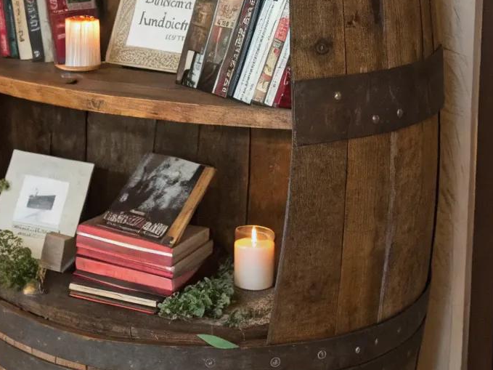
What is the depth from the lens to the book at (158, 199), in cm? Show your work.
Opposite edges: (179, 157), (135, 238)
Physical size parallel to the image plane ~ 18.0 cm
Size in pixels = sqrt((179 - 135)**2 + (238 - 157)**2) = 92 px
Focal length ~ 990 px
Depth = focal length * physical size / size in pixels = 990 * 18.0 / 92 = 193.7 cm
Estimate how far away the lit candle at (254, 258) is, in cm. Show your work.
Opposite edges: (254, 225), (253, 292)
Physical size parallel to the image plane ~ 12.8 cm
Size in pixels = sqrt((254 - 253)**2 + (292 - 225)**2) = 67 px
Depth = focal length * physical size / size in pixels = 990 * 12.8 / 67 = 189.1 cm
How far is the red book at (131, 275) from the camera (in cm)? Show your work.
Opposite edges: (74, 271), (197, 271)
Physical size parallel to the image plane ~ 23.4 cm
Size in pixels = 197 - 74 = 123 px
Depth = focal length * physical size / size in pixels = 990 * 23.4 / 123 = 188.3 cm
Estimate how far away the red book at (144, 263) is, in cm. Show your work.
Opposite edges: (76, 256), (212, 248)
Physical size parallel to the image plane ~ 25.8 cm
Size in pixels = sqrt((212 - 76)**2 + (256 - 248)**2) = 136 px
Depth = focal length * physical size / size in pixels = 990 * 25.8 / 136 = 187.8 cm
